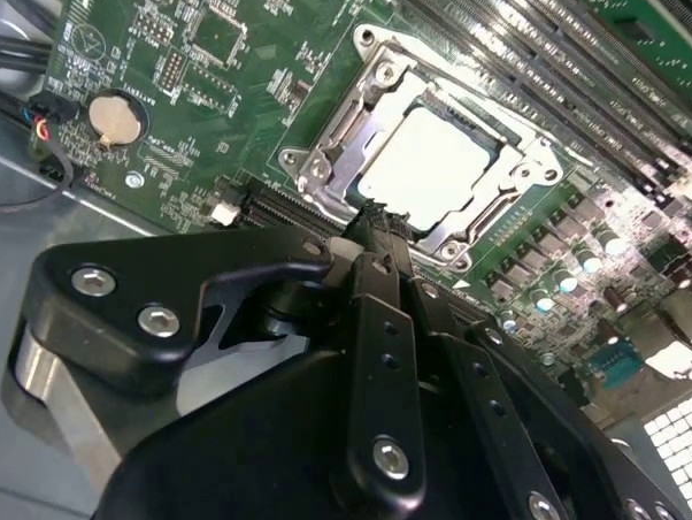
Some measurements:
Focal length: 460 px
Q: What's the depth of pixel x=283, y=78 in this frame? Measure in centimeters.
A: Looks like 17.2 cm.
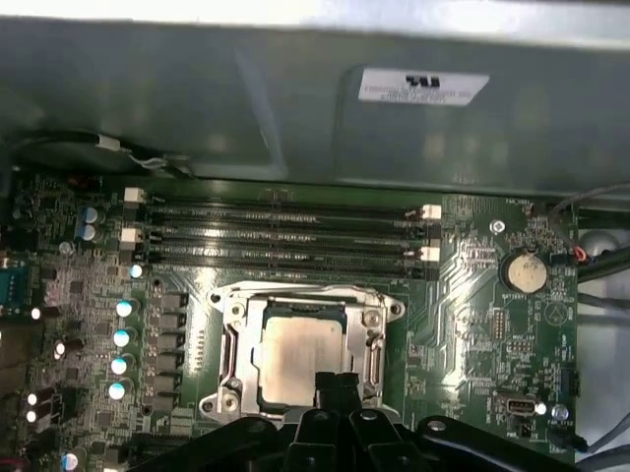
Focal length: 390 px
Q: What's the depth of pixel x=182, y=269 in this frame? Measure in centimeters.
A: Looks like 20.5 cm.
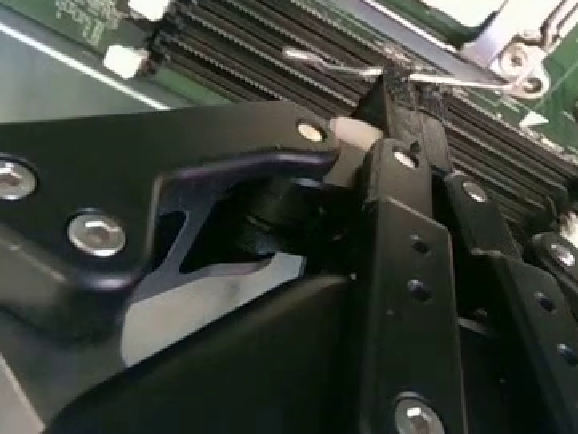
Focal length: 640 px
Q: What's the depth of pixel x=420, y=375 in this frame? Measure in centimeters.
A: Looks like 7.0 cm.
